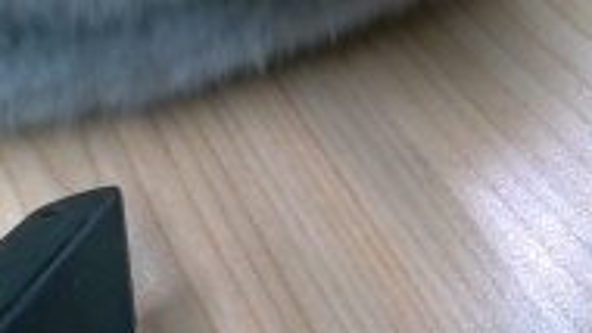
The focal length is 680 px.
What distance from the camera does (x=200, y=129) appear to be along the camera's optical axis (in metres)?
0.119

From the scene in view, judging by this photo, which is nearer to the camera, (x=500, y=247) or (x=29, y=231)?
(x=29, y=231)

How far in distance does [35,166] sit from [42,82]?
1.4cm

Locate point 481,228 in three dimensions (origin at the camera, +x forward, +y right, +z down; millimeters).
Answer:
(107, 30, 10)

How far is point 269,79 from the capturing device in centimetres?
12.3

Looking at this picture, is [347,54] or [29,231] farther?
[347,54]

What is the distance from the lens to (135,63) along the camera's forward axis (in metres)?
0.116

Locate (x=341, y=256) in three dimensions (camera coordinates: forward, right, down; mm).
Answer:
(106, 7, 14)

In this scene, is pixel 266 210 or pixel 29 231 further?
pixel 266 210

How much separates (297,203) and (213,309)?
22mm

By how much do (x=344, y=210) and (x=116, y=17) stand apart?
47 mm

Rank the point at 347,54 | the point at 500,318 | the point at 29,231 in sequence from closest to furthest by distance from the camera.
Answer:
the point at 29,231 < the point at 500,318 < the point at 347,54

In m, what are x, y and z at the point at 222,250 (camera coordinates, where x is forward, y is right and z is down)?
(0.107, -0.011, 0.013)

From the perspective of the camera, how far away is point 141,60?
11.6 cm

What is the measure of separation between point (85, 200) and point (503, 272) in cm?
6.2

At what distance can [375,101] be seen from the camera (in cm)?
12.0

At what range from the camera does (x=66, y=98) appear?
0.386ft

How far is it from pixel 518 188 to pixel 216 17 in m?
0.057

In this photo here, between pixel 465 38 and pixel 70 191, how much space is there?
75mm

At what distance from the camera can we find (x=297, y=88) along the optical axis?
0.400ft

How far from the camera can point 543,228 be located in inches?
4.17

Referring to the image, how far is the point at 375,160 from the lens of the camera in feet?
0.374

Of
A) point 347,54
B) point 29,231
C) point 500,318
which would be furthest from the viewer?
point 347,54
